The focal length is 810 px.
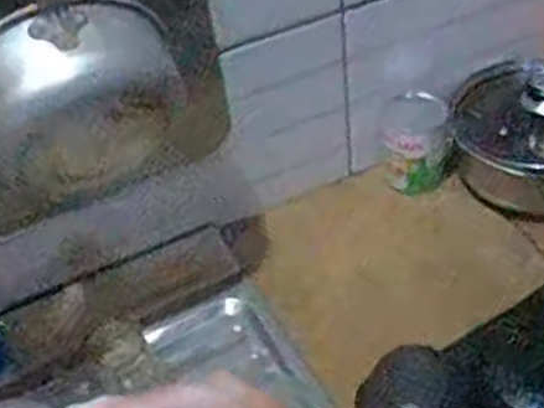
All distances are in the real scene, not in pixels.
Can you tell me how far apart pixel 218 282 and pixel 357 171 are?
22.4 cm

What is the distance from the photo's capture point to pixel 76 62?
64.7 centimetres

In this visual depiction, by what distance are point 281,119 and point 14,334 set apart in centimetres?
37.2

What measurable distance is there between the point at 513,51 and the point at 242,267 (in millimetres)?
450

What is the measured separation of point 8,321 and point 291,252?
322 mm

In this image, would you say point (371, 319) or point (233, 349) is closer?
point (233, 349)

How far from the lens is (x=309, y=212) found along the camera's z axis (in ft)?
3.223

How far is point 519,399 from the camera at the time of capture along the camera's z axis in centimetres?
74.6

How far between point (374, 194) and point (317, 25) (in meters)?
0.222

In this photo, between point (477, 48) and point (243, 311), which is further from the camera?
point (477, 48)

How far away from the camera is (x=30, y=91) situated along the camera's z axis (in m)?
0.663

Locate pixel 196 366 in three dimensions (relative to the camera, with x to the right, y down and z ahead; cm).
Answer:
(-7.8, 17.1, 86.6)

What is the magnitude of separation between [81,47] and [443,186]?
485 millimetres

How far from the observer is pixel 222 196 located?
95.7 cm

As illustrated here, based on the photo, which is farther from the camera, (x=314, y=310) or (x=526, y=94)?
(x=314, y=310)

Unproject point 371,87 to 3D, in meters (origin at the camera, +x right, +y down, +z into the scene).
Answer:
(0.118, -0.138, 0.961)

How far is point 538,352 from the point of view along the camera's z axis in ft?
2.539

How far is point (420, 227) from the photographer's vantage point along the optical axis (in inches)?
38.06

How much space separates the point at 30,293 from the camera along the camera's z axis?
90.9 centimetres

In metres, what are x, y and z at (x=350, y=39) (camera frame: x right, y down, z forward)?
(0.087, -0.183, 0.902)

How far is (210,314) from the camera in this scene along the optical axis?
2.874 feet
